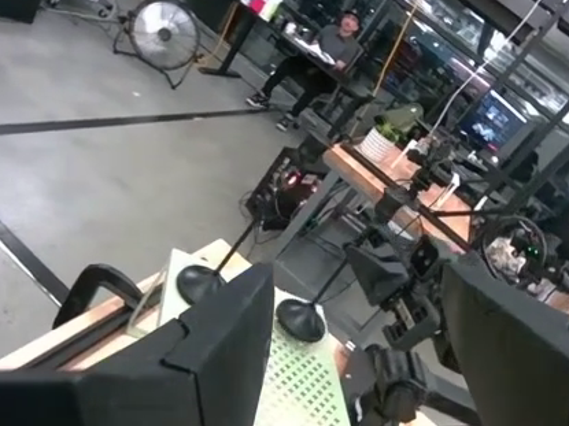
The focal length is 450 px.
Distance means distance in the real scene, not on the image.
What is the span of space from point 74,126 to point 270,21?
2.333 meters

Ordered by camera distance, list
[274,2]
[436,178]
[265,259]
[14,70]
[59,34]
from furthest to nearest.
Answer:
[274,2], [59,34], [14,70], [265,259], [436,178]

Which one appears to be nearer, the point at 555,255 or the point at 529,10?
the point at 555,255

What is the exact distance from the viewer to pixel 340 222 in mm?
2890

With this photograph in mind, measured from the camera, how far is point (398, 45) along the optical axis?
413.5 cm

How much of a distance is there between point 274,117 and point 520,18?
2439mm

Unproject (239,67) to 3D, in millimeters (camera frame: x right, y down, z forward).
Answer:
(-482, -1584, 4869)

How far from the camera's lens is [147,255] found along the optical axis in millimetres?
2015

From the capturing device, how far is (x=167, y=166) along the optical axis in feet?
8.797

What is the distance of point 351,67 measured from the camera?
13.527ft

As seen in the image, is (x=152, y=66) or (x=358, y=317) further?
(x=152, y=66)

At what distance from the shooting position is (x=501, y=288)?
0.279ft

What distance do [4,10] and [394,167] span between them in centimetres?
257.0

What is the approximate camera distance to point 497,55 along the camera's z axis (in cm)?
381.0

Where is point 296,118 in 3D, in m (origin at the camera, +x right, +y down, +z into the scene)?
(0.140, -0.997, 4.674)

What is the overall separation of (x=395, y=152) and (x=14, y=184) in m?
1.699

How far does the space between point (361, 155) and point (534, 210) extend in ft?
4.031

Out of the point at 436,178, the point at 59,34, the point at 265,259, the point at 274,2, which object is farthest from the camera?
the point at 274,2

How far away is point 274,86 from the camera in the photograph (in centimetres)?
462.6

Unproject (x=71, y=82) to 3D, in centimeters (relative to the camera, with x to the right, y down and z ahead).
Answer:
(-128.0, -79.1, 277.8)

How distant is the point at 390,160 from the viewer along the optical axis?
2.176 m

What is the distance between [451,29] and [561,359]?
4510mm
